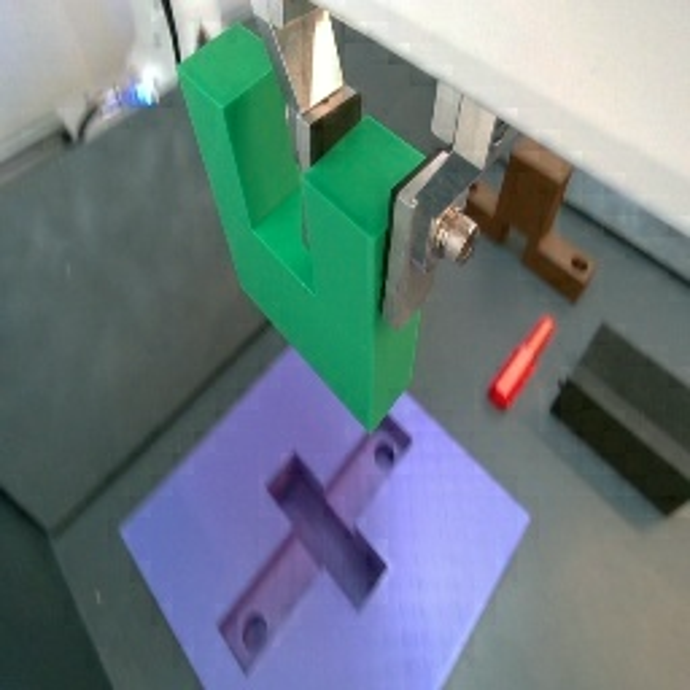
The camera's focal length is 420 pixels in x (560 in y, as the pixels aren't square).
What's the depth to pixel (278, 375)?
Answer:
Estimated at 39.2cm.
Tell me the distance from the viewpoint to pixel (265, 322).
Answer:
Pixel (265, 322) sits about 48.4cm away.
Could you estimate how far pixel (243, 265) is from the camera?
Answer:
The camera is 22.5cm from pixel (243, 265).
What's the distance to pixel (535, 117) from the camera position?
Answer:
It's roughly 6.8cm from the lens.
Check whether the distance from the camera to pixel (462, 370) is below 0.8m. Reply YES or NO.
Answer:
YES
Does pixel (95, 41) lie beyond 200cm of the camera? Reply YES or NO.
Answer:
NO
